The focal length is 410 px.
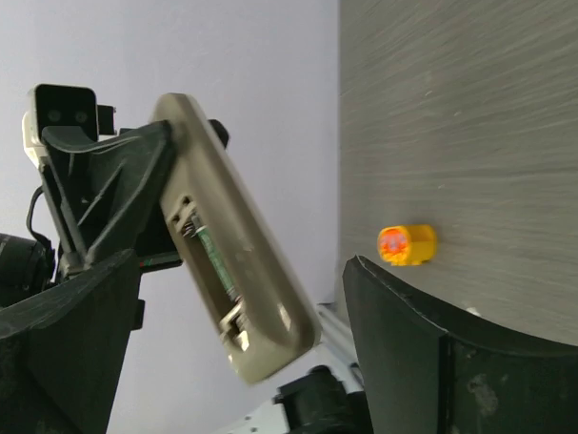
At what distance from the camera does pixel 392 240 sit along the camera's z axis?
18.37 inches

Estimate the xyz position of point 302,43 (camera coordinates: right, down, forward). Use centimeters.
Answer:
(2.2, -31.3, 74.8)

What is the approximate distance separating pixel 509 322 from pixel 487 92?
19.5cm

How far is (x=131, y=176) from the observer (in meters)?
0.187

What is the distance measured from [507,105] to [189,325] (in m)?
0.597

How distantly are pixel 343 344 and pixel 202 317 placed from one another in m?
0.253

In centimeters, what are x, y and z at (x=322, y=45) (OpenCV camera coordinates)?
(5.9, -31.2, 75.7)

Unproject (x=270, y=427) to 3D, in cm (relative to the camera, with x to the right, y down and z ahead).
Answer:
(-2.0, 22.7, 44.1)

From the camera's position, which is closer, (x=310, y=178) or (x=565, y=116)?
(x=565, y=116)

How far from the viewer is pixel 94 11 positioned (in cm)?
65.3

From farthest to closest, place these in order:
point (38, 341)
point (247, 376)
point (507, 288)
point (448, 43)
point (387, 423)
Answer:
point (448, 43), point (507, 288), point (247, 376), point (387, 423), point (38, 341)

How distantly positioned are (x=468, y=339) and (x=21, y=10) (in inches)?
31.56

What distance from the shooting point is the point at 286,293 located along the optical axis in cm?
14.7

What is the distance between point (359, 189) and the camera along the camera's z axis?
0.616 m

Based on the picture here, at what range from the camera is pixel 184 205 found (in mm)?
175

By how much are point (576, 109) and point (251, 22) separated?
568mm

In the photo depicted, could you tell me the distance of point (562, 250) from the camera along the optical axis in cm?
30.8

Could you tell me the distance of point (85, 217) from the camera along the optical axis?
20.2cm

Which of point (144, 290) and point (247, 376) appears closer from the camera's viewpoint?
point (247, 376)

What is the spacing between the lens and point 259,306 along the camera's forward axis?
0.148 meters

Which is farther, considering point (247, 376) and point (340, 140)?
point (340, 140)

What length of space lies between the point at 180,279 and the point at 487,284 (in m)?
0.506

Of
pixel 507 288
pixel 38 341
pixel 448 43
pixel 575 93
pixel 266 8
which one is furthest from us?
pixel 266 8
